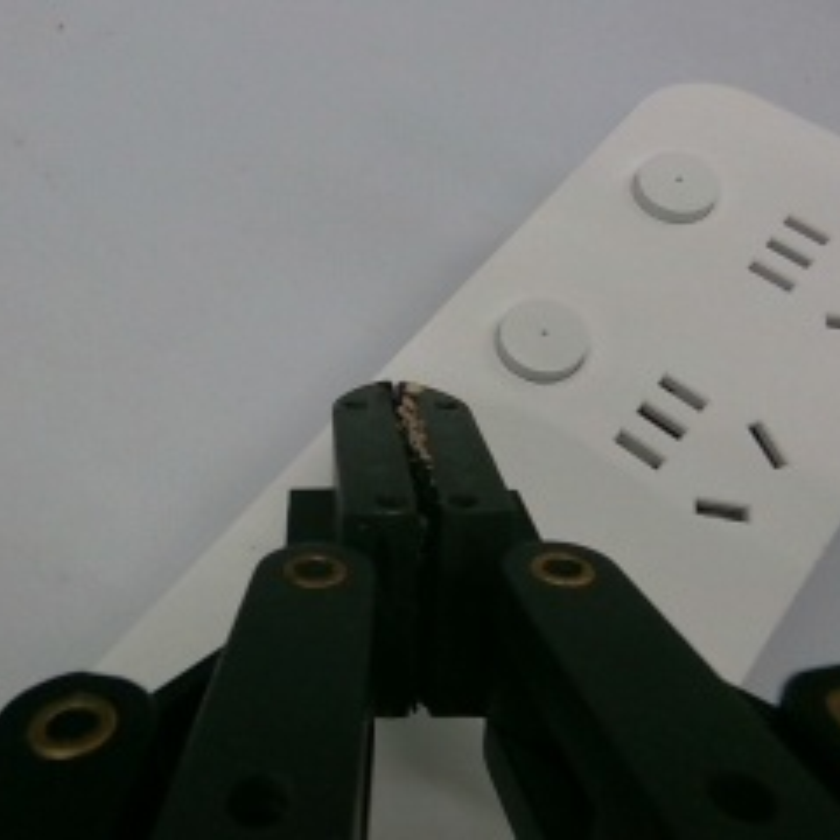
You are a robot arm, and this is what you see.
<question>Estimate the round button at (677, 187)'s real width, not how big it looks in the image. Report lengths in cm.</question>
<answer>1.5 cm</answer>
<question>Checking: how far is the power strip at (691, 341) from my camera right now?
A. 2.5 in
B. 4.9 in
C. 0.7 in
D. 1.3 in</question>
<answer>B</answer>
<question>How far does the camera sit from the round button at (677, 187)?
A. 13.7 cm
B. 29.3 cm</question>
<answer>A</answer>
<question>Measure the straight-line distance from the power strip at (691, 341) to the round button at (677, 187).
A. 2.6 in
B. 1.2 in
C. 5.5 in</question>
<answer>B</answer>
